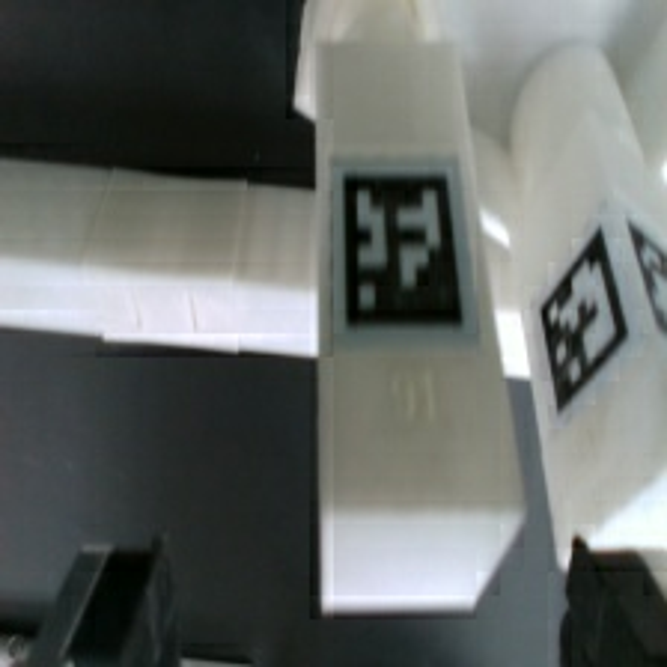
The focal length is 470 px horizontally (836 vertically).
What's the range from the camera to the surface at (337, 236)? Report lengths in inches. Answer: Looks like 3.3 inches.
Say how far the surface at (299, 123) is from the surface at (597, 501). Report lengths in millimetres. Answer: They're about 110 millimetres apart.
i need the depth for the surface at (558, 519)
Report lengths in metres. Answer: I'd estimate 0.105 metres.
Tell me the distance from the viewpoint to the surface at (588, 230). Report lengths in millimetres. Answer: About 114 millimetres from the camera.
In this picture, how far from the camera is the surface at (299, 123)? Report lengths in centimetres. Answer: Roughly 16.1 centimetres.
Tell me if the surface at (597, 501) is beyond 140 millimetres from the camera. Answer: no
